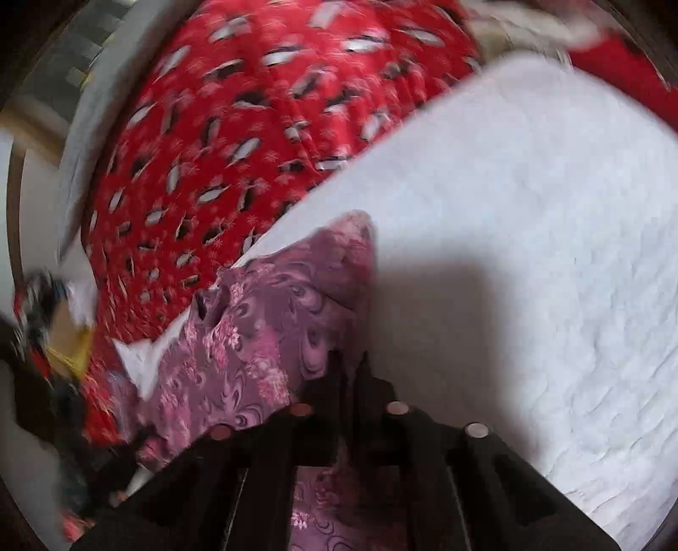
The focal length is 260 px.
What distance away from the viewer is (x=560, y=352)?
87 millimetres

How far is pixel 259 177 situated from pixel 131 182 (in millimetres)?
197

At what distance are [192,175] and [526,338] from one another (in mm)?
385

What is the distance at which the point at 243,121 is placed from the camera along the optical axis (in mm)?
248

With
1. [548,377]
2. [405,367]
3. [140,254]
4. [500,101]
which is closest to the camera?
[548,377]

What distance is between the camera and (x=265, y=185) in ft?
1.073

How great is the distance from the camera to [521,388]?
94 millimetres

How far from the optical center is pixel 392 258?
170 millimetres

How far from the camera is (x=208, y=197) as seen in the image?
318 millimetres

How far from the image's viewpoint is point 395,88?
246 millimetres

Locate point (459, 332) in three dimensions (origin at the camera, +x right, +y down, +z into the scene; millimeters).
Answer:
(60, 23, 124)

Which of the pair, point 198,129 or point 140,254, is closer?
point 198,129

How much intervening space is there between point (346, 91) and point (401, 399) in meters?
0.313

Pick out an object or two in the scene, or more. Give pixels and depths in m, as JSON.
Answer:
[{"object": "white bed", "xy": [529, 221], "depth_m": 0.117}]

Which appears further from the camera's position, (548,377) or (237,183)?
(237,183)

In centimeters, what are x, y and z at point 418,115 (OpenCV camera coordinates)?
(7.9, -18.0, 22.3)

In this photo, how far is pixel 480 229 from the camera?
136 millimetres

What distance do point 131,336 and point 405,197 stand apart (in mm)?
739
